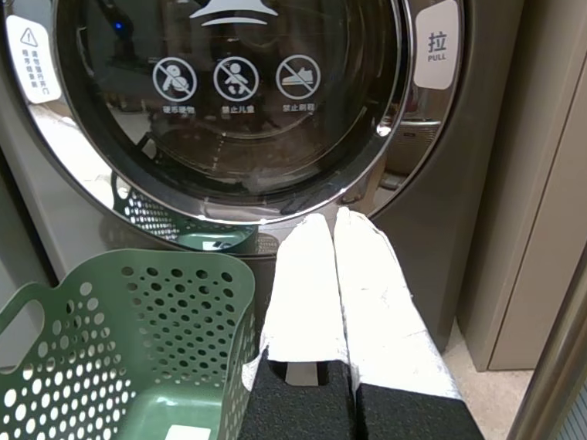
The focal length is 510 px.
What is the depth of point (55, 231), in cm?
75.9
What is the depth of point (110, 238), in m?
0.754
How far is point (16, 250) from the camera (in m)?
0.812
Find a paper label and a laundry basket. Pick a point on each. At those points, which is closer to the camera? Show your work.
Paper label: at (438, 20), depth: about 55.9 cm
Laundry basket: at (94, 431), depth: about 77.3 cm
Compare the depths: 55.9 < 77.3
Closer to the camera: paper label
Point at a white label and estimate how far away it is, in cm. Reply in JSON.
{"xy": [26, 33], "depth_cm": 56.7}
